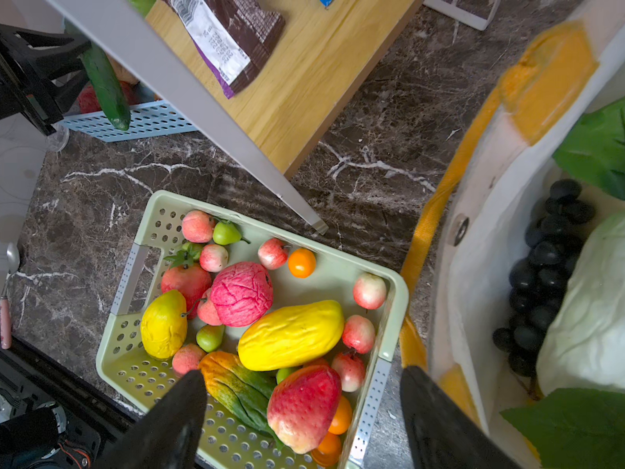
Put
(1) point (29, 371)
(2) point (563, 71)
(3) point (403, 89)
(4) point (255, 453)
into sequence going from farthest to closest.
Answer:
(1) point (29, 371) → (3) point (403, 89) → (4) point (255, 453) → (2) point (563, 71)

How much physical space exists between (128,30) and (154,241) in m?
0.29

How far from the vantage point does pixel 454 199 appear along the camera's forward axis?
0.383 ft

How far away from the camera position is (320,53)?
0.562 feet

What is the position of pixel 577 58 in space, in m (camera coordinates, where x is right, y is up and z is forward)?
(0.111, 0.069, 0.113)

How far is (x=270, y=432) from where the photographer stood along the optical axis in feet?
0.84

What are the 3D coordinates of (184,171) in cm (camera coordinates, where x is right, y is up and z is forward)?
(-19.7, 9.1, 39.5)

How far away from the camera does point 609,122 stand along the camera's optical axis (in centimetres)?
15.6

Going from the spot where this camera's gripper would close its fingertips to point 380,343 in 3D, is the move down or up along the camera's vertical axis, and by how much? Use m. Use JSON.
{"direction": "down", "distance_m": 0.035}

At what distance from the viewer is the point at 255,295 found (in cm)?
27.6

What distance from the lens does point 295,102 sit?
17.2 cm

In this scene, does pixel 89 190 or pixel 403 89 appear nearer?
pixel 403 89

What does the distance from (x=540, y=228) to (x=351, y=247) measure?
0.17m

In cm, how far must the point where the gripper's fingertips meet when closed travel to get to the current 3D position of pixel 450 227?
8.7

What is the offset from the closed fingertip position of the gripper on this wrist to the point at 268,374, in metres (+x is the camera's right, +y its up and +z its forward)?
(-0.047, -0.102, 0.207)

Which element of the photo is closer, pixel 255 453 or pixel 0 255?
pixel 255 453

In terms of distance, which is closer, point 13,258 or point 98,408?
point 98,408

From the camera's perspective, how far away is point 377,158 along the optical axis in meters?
0.32

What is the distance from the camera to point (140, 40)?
65 mm

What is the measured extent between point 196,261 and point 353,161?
23.0 centimetres

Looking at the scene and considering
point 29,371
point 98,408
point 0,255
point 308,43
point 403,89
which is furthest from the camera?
point 0,255

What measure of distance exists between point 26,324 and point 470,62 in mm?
776

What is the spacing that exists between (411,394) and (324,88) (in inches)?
6.34

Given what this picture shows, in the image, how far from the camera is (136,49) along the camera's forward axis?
0.215ft

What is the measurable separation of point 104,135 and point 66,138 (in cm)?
14.7

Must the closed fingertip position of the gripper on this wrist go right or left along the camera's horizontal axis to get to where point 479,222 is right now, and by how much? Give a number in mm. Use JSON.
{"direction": "right", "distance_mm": 91}

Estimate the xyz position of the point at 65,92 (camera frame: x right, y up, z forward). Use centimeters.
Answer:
(-29.3, 15.8, 29.9)
